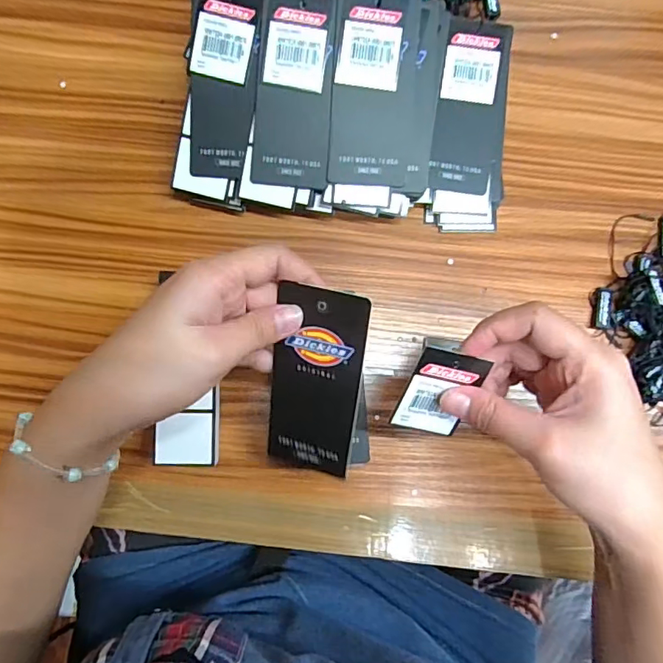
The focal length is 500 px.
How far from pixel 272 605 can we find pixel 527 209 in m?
0.313

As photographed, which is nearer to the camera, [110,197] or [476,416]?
[476,416]

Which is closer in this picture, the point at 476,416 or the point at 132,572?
the point at 476,416

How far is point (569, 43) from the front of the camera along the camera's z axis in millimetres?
369

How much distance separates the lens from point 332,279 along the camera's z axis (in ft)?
1.109

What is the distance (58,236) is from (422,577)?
0.371 m

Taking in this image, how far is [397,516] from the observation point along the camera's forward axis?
0.323 m

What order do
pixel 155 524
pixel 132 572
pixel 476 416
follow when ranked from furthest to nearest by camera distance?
1. pixel 132 572
2. pixel 155 524
3. pixel 476 416

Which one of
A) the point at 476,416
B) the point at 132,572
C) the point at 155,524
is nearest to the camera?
the point at 476,416

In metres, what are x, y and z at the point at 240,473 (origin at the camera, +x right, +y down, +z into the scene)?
(-0.059, 0.093, 0.319)

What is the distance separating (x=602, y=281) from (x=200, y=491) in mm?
299

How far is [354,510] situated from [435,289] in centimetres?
15.5

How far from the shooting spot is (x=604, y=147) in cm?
36.1

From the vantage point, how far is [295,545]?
0.316 m

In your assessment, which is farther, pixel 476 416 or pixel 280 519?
pixel 280 519

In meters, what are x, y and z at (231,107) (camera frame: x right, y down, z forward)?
(-0.062, -0.138, 0.317)

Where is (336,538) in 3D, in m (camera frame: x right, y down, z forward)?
(0.003, 0.134, 0.316)

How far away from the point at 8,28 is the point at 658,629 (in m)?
0.541

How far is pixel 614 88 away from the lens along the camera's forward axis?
0.368 metres

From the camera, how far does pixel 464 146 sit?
33.9 centimetres

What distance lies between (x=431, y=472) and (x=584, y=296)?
15.6 centimetres

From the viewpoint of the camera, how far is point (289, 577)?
0.337 metres

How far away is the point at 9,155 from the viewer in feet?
1.132
